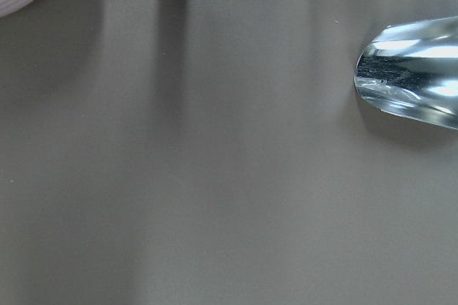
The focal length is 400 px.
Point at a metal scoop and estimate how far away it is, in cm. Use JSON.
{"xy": [425, 80], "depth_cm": 31.2}
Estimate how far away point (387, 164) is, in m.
0.328
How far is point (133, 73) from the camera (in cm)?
32.2
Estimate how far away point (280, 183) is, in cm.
32.2
